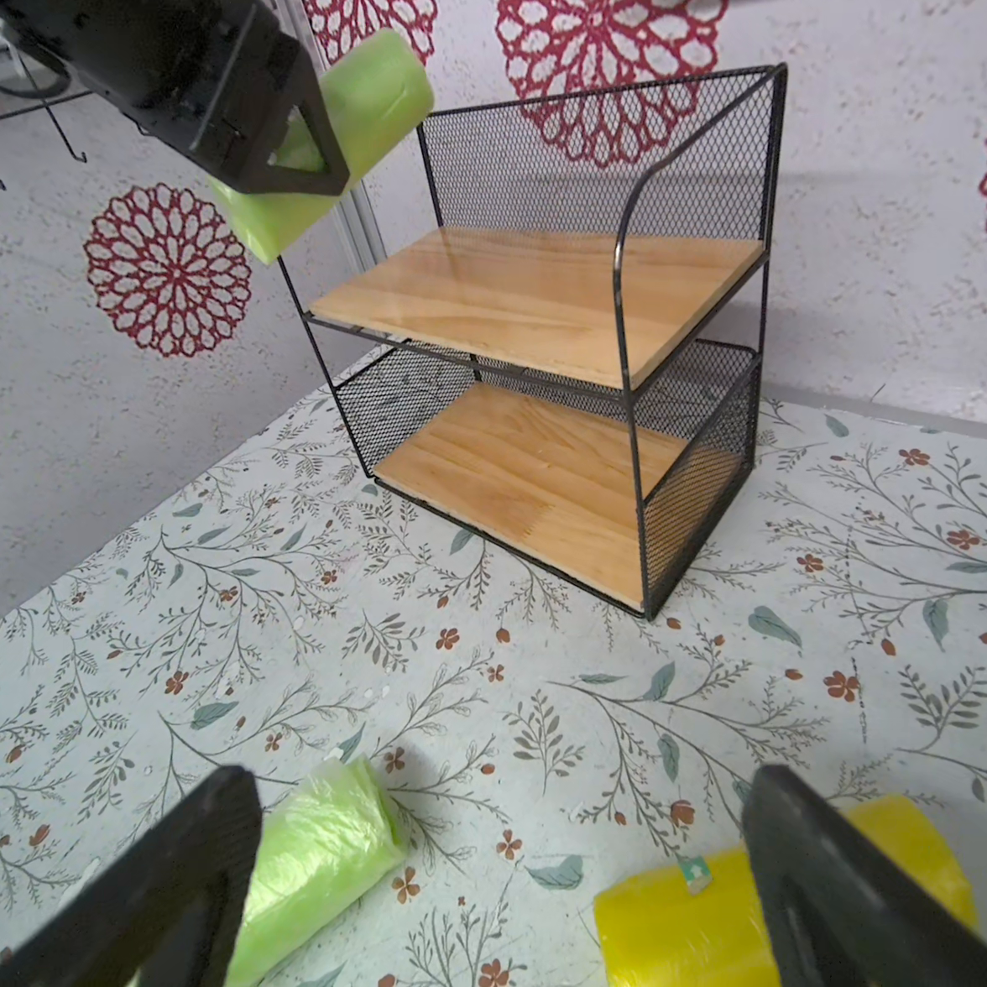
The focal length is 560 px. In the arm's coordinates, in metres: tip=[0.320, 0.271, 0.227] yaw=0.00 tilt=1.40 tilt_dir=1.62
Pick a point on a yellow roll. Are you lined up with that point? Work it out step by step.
Yellow roll: at (685, 928)
Where the gripper would land if it went straight down: below the image
Offset right in the image ≈ 0.029 m
Offset up in the image ≈ 0.031 m
Image right, in the arm's axes = (cos(yaw), sin(yaw)) = (cos(0.00), sin(0.00)) = (1.000, 0.000)
Image up, in the arm's axes = (-sin(yaw), cos(yaw)) = (0.000, 1.000)
Move = offset right × image right + offset up × image up = 0.029 × (1.000, 0.000) + 0.031 × (0.000, 1.000) = (0.029, 0.031) m
Target = tip + move = (0.320, 0.271) + (0.029, 0.031) = (0.349, 0.302) m
Length of the move = √(0.029² + 0.031²) = 0.042 m
Lined up (within 0.02 m)? 0.042 ≥ 0.02, so no
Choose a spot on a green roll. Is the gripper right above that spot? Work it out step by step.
Green roll: at (311, 848)
Where the gripper would land if it went straight down: below the image
Offset right in the image ≈ -0.136 m
Offset up in the image ≈ 0.070 m
Image right, in the arm's axes = (cos(yaw), sin(yaw)) = (cos(0.00), sin(0.00)) = (1.000, 0.000)
Image up, in the arm's axes = (-sin(yaw), cos(yaw)) = (0.000, 1.000)
Move = offset right × image right + offset up × image up = -0.136 × (1.000, 0.000) + 0.070 × (0.000, 1.000) = (-0.136, 0.070) m
Target = tip + move = (0.320, 0.271) + (-0.136, 0.070) = (0.184, 0.341) m
Length of the move = √((-0.136)² + 0.070²) = 0.153 m
Lined up (within 0.02 m)? 0.153 ≥ 0.02, so no
